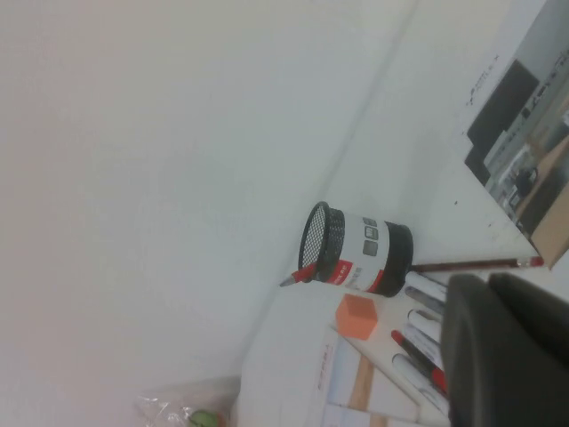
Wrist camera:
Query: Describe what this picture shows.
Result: A tilted view of a white surface with a black mesh cup lying on its side, several pens or markers and a small orange object near it, and part of a dark gripper at the lower right.
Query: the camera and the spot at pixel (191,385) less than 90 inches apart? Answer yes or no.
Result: yes
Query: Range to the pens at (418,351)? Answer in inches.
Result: ~19.8 inches
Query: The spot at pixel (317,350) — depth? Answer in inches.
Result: ~32.1 inches
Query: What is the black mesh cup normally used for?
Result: It is normally used for holding pens, pencils and similar items.
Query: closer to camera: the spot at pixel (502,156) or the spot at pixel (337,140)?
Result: the spot at pixel (502,156)
